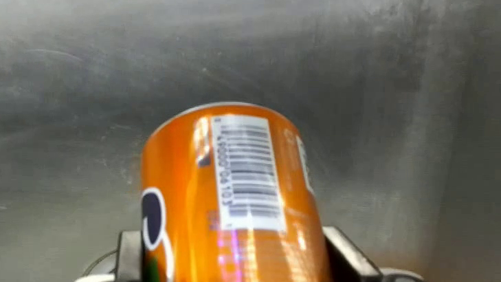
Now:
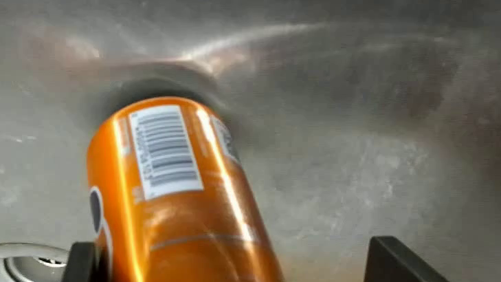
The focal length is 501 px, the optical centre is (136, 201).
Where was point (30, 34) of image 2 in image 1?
[150, 81]
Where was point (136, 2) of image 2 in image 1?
[213, 52]
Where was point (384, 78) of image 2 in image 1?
[381, 78]
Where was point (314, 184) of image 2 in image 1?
[352, 166]
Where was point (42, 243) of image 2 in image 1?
hidden
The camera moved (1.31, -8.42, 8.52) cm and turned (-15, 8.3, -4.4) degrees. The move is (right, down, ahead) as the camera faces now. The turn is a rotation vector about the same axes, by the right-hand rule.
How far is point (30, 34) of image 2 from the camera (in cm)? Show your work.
In image 1: (150, 81)
Lens distortion: small
With the camera's turn undone = (150, 81) rotated by (15, -8.3, 4.4) degrees = (90, -73)
Shift in y = -73 − 34 = -107 px
Pixels from centre = -73 − 201 = -274 px
Depth = (focal length × move down − pixels from centre × move ahead) / shift = (501 × (-8.42) − (-274) × 8.52) / (-107) = (-4218.42 − (-2334.48)) / (-107) = -1883.94 / (-107) = 17.6 cm
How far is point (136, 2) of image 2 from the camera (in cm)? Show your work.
In image 1: (213, 52)
Lens distortion: small
With the camera's turn undone = (213, 52) rotated by (15, -8.3, 4.4) degrees = (162, -99)
Shift in y = -99 − 2 = -101 px
Pixels from centre = -99 − 201 = -300 px
Depth = (focal length × move down − pixels from centre × move ahead) / shift = (501 × (-8.42) − (-300) × 8.52) / (-101) = (-4218.42 − (-2556)) / (-101) = -1662.42 / (-101) = 16.5 cm
